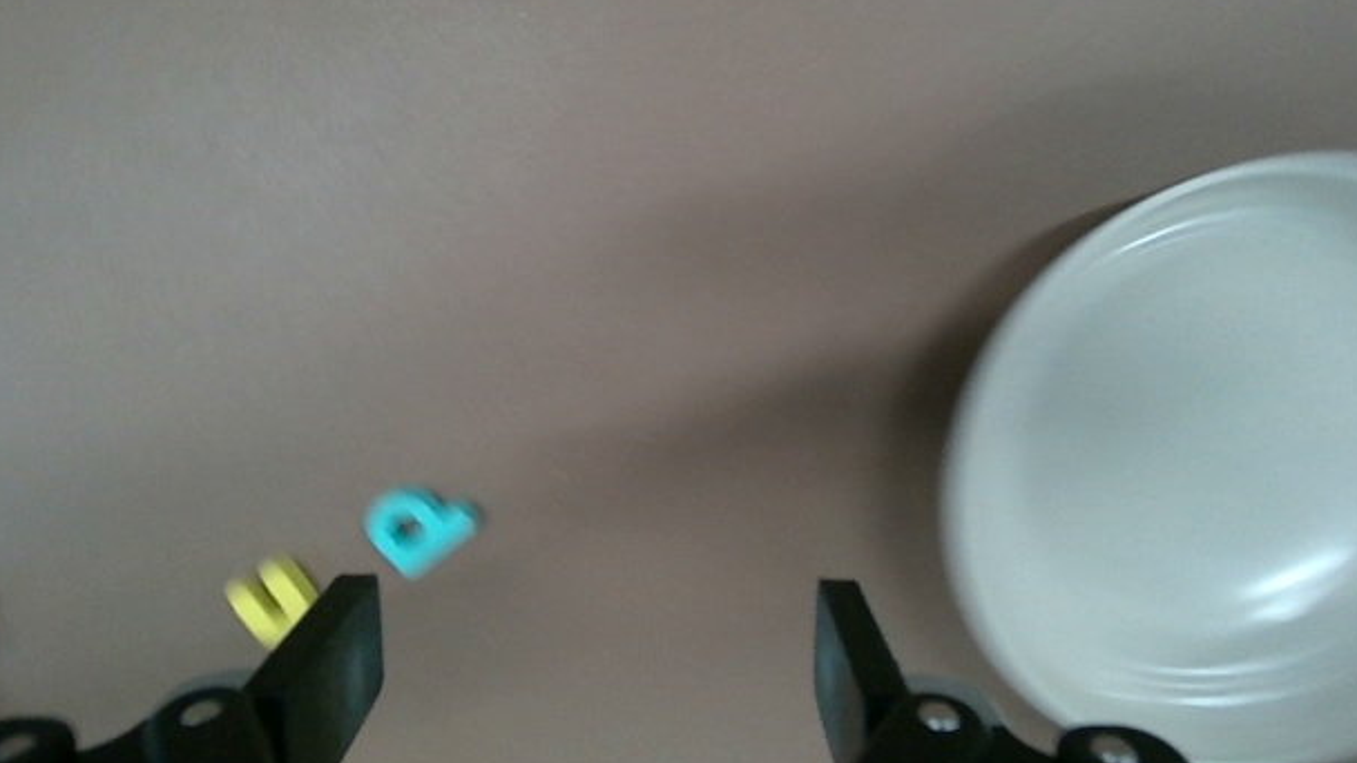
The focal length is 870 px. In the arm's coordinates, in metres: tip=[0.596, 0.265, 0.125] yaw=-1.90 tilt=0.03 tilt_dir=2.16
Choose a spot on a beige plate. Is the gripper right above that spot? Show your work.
Beige plate: pixel (1190, 451)
Where the gripper would land: (632, 421)
Error right in the image ~ 0.185 m
Error up in the image ~ -0.012 m
Image right, in the arm's axes = (cos(yaw), sin(yaw)) = (cos(-1.90), sin(-1.90)) = (-0.323, -0.946)
Image up, in the arm's axes = (-sin(yaw), cos(yaw)) = (0.946, -0.323)
Move = error right * image right + error up * image up = 0.185 * (-0.323, -0.946) + (-0.012) * (0.946, -0.323) = (-0.071, -0.171) m
Target = tip + move = (0.596, 0.265) + (-0.071, -0.171) = (0.525, 0.094) m
Length of the move = sqrt((-0.071)**2 + (-0.171)**2) = 0.185 m
Lined up (within 0.02 m)? 0.185 >= 0.02, so no
